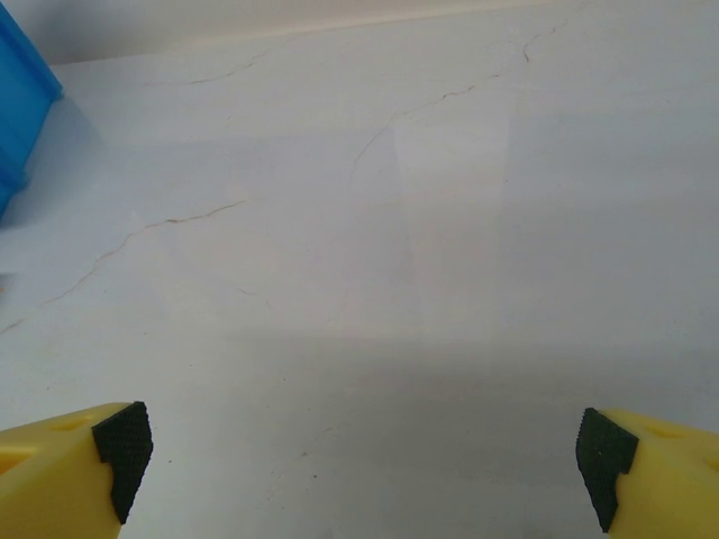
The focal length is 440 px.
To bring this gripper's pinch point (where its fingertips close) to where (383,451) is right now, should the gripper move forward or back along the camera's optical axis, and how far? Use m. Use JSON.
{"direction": "forward", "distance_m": 0.059}

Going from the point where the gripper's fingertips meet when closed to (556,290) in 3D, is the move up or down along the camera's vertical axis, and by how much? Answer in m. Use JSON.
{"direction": "up", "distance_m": 0.025}

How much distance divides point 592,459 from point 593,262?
117mm

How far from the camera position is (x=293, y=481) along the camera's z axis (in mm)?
153

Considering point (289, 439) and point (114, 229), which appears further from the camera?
point (114, 229)

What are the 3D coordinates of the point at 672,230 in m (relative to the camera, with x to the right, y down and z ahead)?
(0.135, -0.017, 0.187)

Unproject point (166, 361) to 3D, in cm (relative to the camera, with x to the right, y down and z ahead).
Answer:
(-8.5, 4.1, 19.5)

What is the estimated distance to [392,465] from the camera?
0.150 metres

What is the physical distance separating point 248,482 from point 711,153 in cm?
25.3

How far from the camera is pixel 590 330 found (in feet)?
0.545

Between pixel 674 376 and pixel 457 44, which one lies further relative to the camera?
pixel 457 44

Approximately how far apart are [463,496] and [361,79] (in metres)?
0.276

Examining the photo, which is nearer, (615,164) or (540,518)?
(540,518)

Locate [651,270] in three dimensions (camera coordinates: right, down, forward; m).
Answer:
(0.119, 0.000, 0.177)

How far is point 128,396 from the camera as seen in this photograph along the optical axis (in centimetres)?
18.8

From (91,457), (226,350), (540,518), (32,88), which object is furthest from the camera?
(32,88)

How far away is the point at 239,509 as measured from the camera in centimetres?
15.0

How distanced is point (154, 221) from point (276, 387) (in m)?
0.142

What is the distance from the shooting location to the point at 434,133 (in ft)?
0.854

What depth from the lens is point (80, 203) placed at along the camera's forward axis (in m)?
0.286

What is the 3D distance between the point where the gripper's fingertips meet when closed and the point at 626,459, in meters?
0.049

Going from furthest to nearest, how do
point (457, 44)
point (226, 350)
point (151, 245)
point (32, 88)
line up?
point (32, 88)
point (457, 44)
point (151, 245)
point (226, 350)

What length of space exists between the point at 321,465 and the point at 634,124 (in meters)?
0.231

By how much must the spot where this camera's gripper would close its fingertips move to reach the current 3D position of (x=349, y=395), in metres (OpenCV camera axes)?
(-0.004, 0.015, 0.075)

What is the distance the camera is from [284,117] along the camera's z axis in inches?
11.97

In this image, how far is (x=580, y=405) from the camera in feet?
0.492

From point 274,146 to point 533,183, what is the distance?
0.522 ft
